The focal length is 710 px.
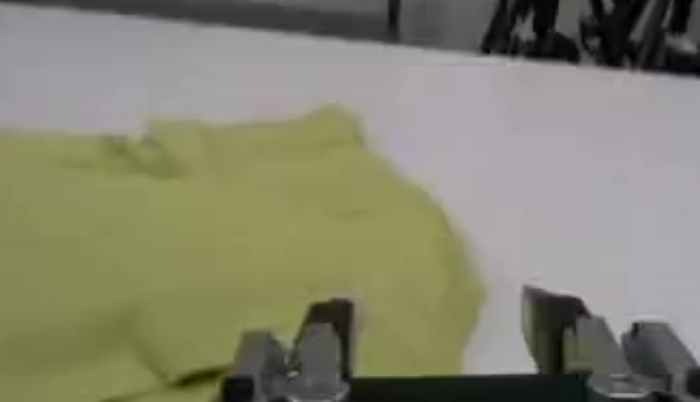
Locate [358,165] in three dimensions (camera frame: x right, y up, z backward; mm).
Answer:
(7, 24, -486)

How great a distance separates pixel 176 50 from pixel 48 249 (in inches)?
13.58

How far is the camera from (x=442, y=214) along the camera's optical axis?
43.1 centimetres

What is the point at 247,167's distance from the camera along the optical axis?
0.490m

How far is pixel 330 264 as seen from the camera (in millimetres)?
394

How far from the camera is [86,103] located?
1.917ft

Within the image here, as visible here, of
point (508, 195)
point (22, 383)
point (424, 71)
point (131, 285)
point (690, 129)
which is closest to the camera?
point (22, 383)

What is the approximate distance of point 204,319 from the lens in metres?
0.350

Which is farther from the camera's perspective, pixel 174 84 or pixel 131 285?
pixel 174 84

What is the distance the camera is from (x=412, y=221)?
16.67 inches

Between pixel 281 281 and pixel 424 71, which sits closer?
pixel 281 281

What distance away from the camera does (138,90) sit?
607 mm

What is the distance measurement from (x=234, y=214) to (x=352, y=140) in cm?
12.3

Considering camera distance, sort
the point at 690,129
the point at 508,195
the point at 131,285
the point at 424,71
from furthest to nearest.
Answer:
the point at 424,71 → the point at 690,129 → the point at 508,195 → the point at 131,285

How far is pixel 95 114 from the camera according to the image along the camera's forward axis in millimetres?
568

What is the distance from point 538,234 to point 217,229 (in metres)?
0.194

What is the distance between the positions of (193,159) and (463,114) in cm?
23.2

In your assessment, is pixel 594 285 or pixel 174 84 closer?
pixel 594 285

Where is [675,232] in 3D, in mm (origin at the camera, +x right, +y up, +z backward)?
(212, -20, -442)

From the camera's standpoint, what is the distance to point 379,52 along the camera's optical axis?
2.386 ft

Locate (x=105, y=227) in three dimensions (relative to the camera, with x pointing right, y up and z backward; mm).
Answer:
(-138, -15, -423)

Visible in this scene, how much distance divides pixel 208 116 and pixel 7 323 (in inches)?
9.98
